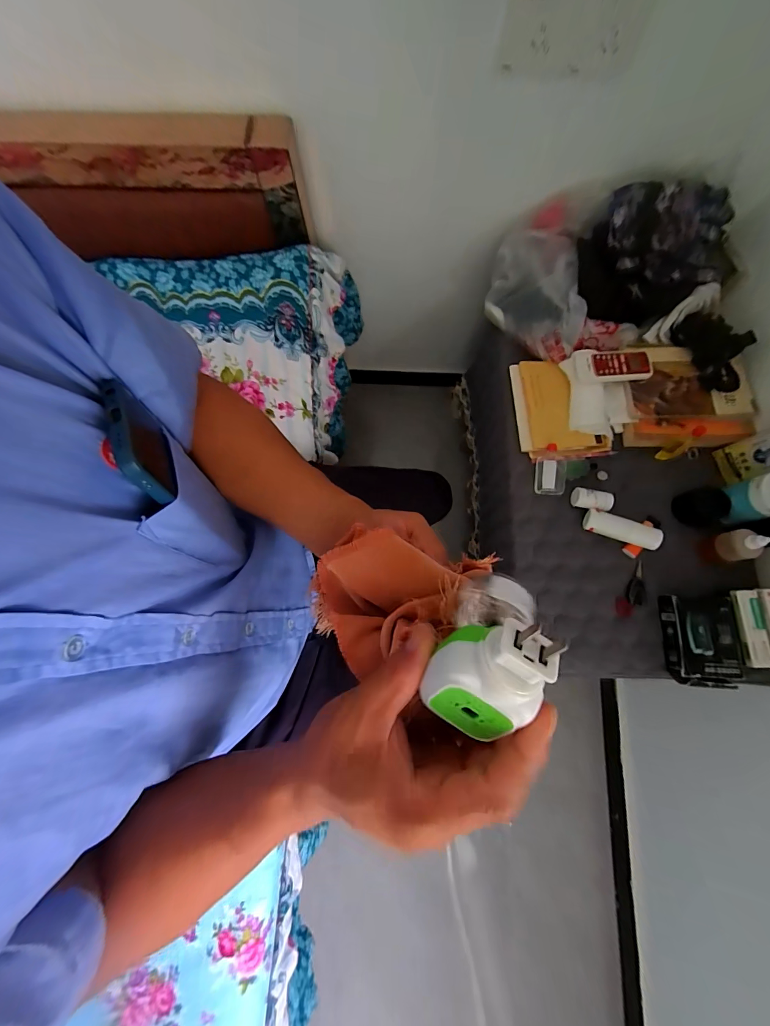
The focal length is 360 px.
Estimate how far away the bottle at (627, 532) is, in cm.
61.8
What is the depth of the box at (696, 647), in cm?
57.2
